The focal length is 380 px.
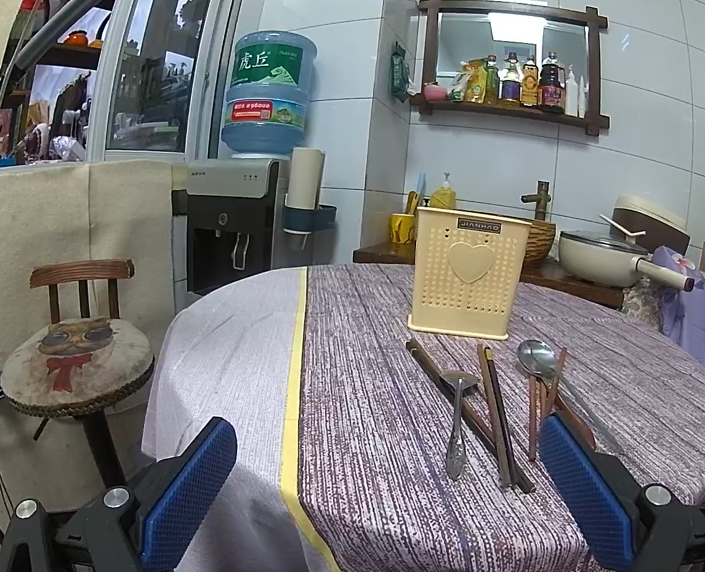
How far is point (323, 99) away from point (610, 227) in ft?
3.521

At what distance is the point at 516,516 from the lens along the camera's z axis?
17.3 cm

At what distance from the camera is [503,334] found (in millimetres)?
460

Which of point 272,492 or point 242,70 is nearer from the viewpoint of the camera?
point 272,492

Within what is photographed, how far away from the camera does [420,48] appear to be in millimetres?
1324

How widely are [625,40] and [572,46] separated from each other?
250mm

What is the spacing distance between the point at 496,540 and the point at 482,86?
142.6 cm

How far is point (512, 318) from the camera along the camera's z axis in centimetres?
54.1

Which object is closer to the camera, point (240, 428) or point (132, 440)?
point (240, 428)

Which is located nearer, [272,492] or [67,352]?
[272,492]

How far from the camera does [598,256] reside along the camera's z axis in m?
0.840

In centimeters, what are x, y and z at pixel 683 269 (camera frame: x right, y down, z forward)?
(87.2, -6.2, 71.6)

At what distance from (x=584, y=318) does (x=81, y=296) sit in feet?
3.378

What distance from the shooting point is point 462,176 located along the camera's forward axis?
4.546ft

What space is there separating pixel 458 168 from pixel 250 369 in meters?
1.282

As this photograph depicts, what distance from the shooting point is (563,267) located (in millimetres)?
973

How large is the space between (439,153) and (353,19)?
62.8 centimetres

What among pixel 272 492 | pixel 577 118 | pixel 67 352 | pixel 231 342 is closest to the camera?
pixel 272 492

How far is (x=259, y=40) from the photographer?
2.990ft

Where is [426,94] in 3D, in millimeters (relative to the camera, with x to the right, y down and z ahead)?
(264, -735, 1287)

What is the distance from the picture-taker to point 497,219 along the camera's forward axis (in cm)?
42.1

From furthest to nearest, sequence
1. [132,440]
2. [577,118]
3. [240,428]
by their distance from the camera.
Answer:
[577,118], [132,440], [240,428]

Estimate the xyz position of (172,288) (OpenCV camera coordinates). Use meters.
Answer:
(-0.572, 0.000, 1.100)
